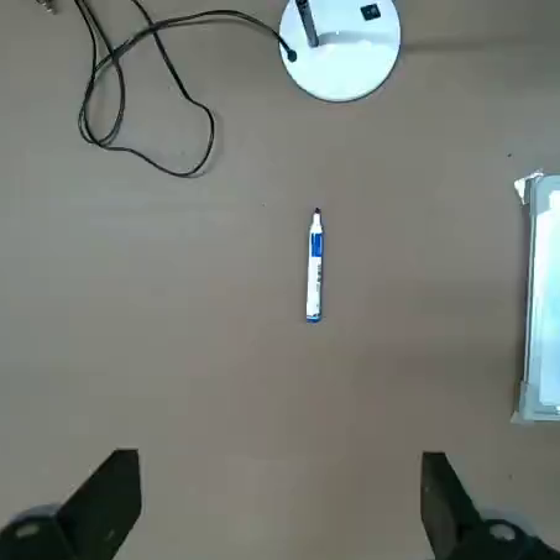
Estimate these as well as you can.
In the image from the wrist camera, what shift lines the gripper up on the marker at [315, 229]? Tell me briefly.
0.009 m right and 0.085 m up.
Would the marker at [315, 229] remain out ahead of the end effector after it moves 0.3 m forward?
Yes.
